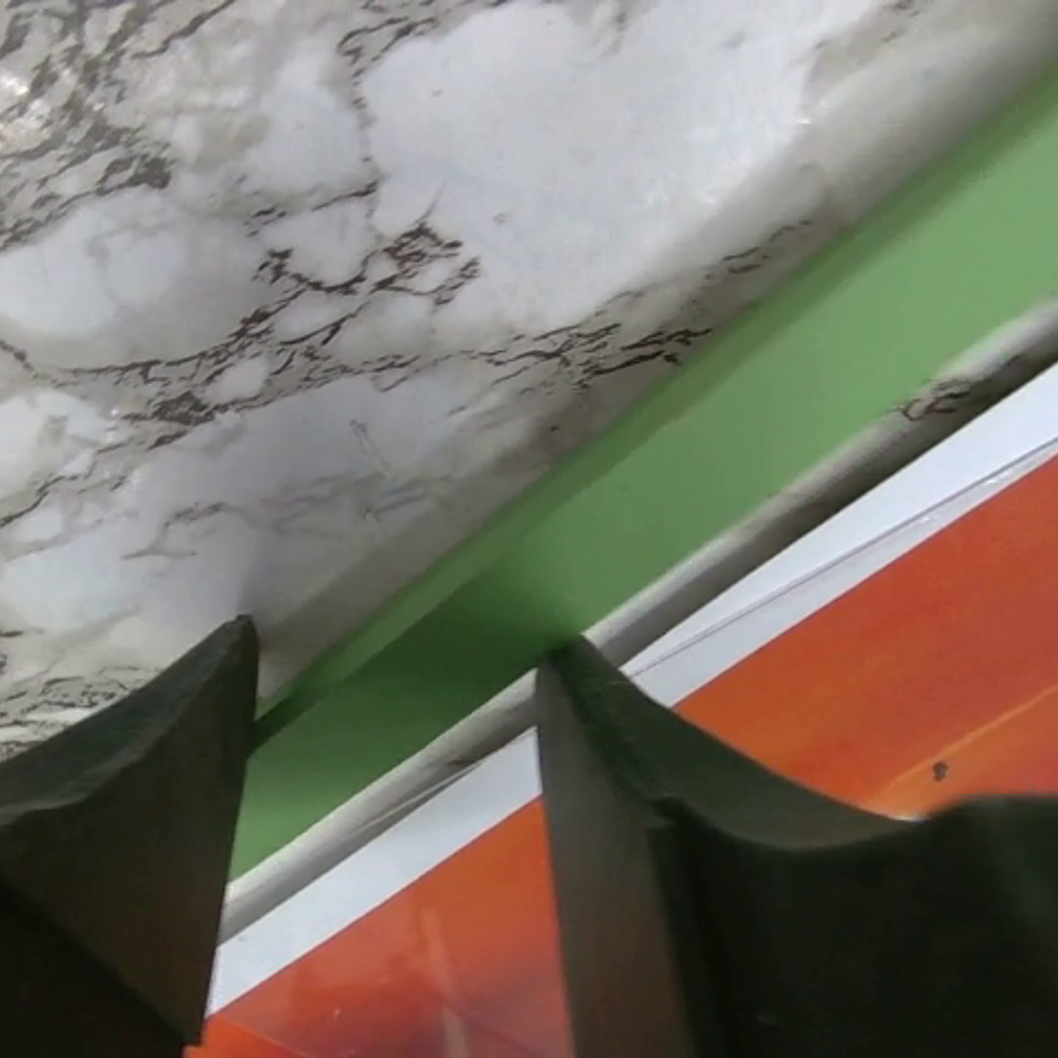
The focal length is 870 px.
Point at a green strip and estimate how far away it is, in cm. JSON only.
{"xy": [1037, 199], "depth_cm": 10.7}
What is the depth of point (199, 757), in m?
0.116
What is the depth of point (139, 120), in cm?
10.5
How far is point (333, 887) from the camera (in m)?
0.192
